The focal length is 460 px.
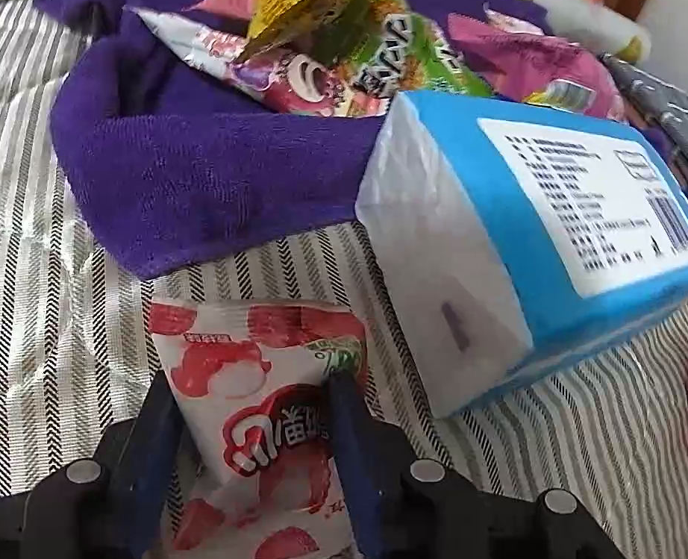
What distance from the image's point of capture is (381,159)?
14.9 cm

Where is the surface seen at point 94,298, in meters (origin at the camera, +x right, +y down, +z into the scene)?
(-0.077, 0.006, 0.127)

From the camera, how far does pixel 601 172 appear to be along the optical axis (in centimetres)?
14.6

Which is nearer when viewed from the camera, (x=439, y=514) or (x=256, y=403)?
(x=439, y=514)

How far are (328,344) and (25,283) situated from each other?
3.88 inches

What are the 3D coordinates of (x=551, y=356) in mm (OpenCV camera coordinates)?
(57, 21, 115)

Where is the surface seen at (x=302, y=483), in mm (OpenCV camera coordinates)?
(-9, 50, 105)

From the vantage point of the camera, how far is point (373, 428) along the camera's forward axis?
0.095m

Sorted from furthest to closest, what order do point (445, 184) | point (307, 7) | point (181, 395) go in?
point (307, 7), point (445, 184), point (181, 395)

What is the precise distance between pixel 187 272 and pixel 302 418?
0.213 feet

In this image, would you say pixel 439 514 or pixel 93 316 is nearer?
pixel 439 514

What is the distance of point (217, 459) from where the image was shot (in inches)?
3.76

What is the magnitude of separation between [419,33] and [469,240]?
121 mm

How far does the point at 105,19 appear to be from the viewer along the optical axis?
0.166 metres

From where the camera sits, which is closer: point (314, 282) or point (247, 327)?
point (247, 327)

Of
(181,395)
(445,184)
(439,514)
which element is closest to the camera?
(439,514)

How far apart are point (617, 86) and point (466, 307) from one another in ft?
1.277

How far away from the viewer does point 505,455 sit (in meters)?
0.140

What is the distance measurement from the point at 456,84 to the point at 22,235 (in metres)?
0.196

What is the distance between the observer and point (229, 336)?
0.364ft

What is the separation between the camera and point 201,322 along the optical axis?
11.2cm

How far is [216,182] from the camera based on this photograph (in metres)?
0.134

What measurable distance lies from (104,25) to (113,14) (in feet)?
0.036
